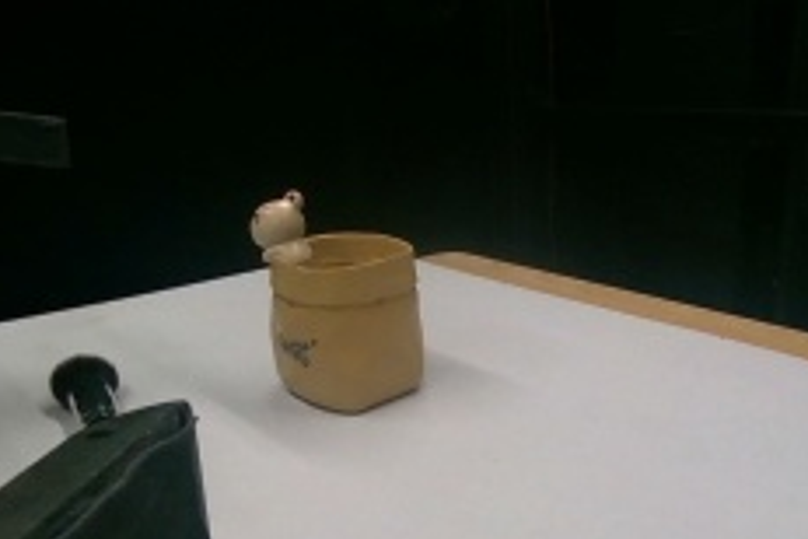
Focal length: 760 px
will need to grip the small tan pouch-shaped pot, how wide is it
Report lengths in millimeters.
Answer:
75mm.
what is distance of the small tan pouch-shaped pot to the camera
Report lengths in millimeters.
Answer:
365mm.
